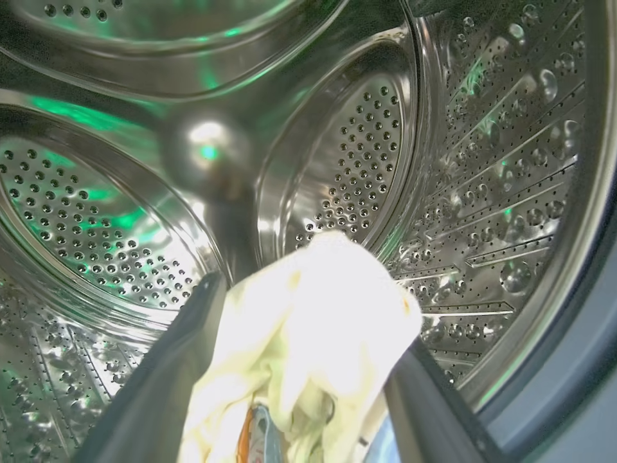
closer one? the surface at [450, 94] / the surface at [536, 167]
the surface at [536, 167]
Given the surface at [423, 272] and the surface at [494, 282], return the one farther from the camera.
the surface at [423, 272]
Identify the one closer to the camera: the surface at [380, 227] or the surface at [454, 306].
the surface at [454, 306]
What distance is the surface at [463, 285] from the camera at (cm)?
31.8 centimetres
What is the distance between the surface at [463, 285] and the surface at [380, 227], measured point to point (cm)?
12.2 centimetres
